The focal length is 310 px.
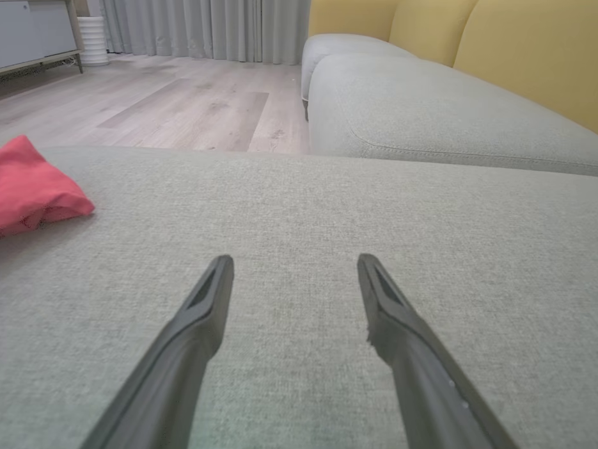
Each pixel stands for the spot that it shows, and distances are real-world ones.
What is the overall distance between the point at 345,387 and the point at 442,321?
6.1 cm

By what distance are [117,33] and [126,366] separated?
3.945m

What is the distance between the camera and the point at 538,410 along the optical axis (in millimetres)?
118

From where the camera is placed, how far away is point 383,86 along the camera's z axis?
29.00 inches

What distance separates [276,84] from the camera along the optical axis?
7.739 feet

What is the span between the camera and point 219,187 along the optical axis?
0.252 meters

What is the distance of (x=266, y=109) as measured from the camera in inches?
71.72

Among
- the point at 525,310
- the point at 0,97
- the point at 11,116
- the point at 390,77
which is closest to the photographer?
the point at 525,310

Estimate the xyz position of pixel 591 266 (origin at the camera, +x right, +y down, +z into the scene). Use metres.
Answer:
(0.183, 0.026, 0.191)

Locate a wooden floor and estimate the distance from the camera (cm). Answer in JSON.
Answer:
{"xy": [171, 103], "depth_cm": 180.1}

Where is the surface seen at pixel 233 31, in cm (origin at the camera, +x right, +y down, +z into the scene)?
(-64.2, -188.3, 308.9)

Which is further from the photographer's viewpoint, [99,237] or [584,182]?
[584,182]

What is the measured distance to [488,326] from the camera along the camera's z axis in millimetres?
149

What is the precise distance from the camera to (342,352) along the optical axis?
134 millimetres

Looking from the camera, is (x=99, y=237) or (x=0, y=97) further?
(x=0, y=97)

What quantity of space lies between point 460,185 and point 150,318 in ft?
0.895

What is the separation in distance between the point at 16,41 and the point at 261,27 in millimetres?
2043

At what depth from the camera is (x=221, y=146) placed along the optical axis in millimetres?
1320

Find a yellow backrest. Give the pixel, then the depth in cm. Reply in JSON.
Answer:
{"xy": [575, 66], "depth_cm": 76.2}
